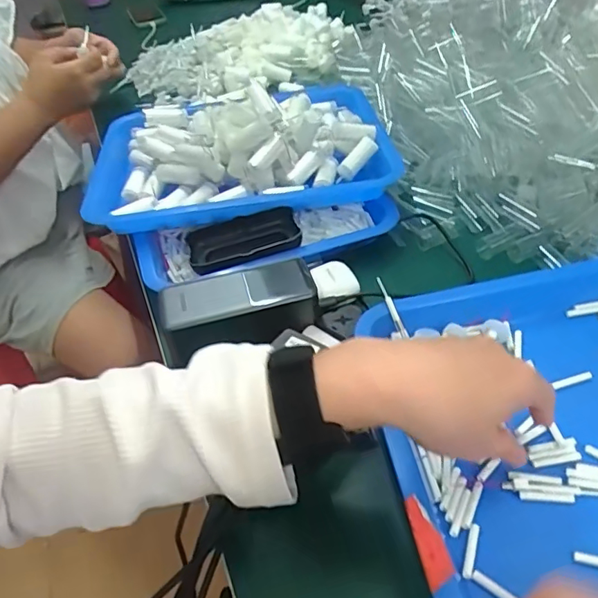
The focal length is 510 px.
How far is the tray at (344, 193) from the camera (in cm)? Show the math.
Endpoints: (80, 211), (403, 164)
Real size ≈ 37.6 cm
Size in the image = sqrt((403 - 80)^2 + (211 - 164)^2) = 326 px
Depth = focal length * real size / size in the image = 510 * 37.6 / 326 = 58.8 cm
